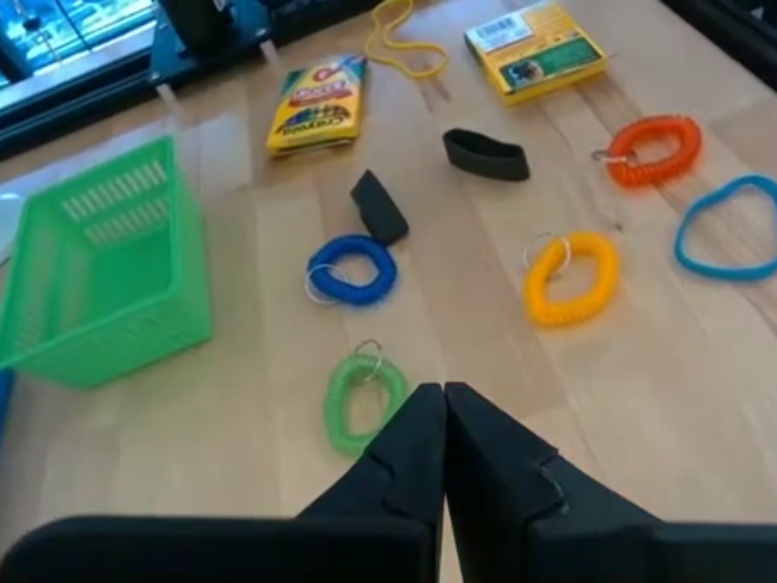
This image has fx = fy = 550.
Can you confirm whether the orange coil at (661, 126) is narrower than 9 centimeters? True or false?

true

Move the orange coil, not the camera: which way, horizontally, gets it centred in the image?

left

